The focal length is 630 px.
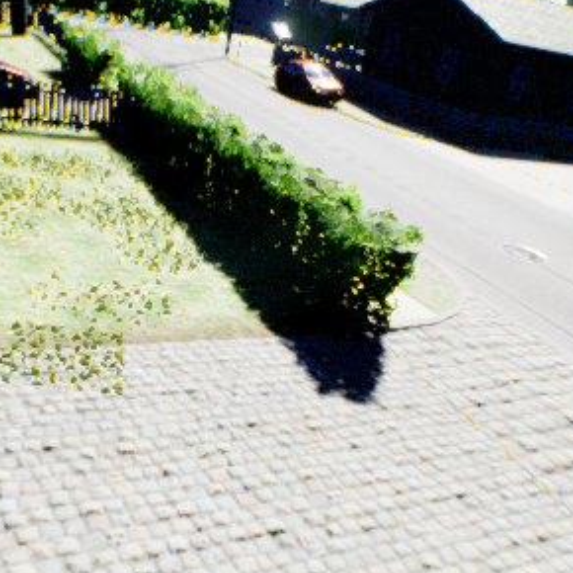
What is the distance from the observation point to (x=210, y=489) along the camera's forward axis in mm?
6559

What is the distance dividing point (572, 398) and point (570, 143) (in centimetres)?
3237

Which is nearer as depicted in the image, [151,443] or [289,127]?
[151,443]

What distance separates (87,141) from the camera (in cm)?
1834

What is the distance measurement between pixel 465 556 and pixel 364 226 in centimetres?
559

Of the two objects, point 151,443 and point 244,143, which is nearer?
point 151,443

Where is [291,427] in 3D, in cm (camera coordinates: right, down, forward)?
(4, 182, 794)

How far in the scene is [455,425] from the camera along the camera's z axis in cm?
892

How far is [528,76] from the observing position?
115ft

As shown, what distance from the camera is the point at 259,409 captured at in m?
8.13

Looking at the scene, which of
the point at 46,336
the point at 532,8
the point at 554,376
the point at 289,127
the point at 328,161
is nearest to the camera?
the point at 46,336

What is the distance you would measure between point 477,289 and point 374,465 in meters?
7.38

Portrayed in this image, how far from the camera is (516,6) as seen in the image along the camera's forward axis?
36962 mm

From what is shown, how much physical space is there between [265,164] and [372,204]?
6643mm

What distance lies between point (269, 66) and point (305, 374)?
39.8 metres

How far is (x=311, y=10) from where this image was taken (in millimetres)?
82317

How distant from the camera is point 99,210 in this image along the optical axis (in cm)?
1329

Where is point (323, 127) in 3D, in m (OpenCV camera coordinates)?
(1.39, -6.62, 28.34)

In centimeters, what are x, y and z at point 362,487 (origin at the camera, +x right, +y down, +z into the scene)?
(86, 234, 722)

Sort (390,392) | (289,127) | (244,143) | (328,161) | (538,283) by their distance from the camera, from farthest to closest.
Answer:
(289,127)
(328,161)
(538,283)
(244,143)
(390,392)

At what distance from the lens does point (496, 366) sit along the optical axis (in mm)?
10780

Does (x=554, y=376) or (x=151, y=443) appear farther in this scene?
(x=554, y=376)

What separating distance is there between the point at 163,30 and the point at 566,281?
4657 cm
